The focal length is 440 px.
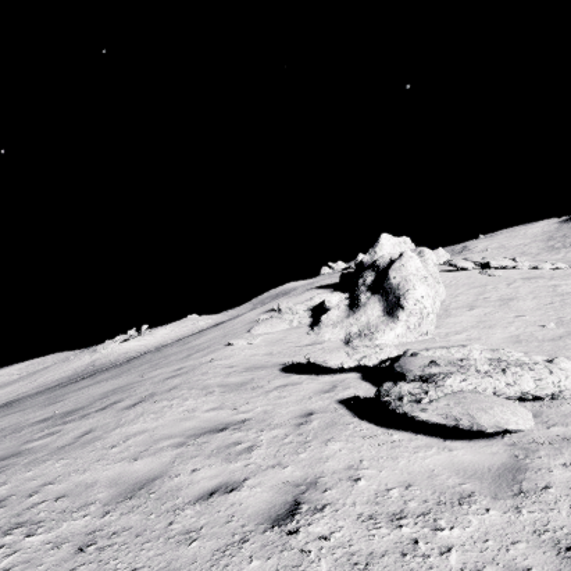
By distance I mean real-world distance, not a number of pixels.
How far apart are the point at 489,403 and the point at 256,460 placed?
2.94 m

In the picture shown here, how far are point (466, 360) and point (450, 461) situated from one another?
2.79 metres

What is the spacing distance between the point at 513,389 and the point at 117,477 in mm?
5668

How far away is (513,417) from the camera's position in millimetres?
5170

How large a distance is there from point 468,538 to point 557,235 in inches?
3279

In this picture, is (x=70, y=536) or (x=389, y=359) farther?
(x=389, y=359)

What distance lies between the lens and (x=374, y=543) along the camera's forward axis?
372 centimetres

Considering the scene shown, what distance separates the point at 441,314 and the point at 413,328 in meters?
3.11

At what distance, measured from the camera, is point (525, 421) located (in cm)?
513

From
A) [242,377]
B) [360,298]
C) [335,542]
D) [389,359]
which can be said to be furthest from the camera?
[360,298]

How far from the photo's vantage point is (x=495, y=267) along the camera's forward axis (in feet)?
73.8

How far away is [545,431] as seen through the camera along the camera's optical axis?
18.8 feet

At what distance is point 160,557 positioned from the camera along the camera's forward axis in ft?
13.0

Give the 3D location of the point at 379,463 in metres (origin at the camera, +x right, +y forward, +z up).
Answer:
(1.05, 5.15, -2.00)

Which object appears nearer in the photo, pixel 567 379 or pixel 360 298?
pixel 567 379

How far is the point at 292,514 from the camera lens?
14.1 ft

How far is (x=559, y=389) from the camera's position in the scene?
6.73 m

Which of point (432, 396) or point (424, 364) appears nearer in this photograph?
point (432, 396)

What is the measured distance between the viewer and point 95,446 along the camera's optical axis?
7.04 metres

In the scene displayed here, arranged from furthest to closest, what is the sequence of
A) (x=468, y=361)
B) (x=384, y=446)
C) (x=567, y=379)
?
(x=468, y=361), (x=567, y=379), (x=384, y=446)

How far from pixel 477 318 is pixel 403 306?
332 centimetres

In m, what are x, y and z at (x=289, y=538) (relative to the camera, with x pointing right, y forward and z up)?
(0.02, 3.91, -2.17)

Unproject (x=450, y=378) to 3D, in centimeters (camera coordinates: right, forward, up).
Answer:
(248, 694, -141)
